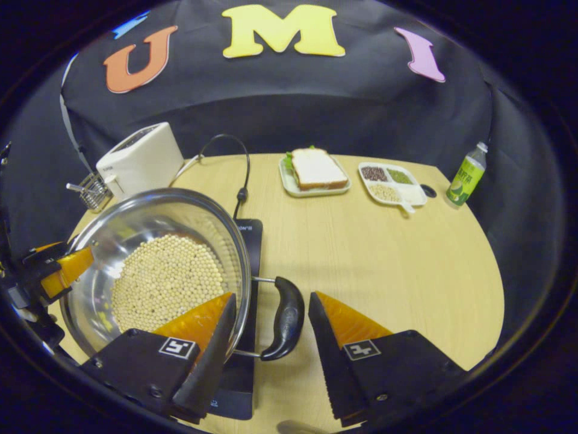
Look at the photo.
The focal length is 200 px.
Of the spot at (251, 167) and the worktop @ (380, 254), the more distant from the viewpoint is the spot at (251, 167).
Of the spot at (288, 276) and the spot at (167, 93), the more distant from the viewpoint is the spot at (167, 93).
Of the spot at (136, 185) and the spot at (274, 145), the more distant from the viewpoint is the spot at (274, 145).
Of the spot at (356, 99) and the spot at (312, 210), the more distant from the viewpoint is the spot at (356, 99).
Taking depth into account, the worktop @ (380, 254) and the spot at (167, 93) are 73.0 cm apart.
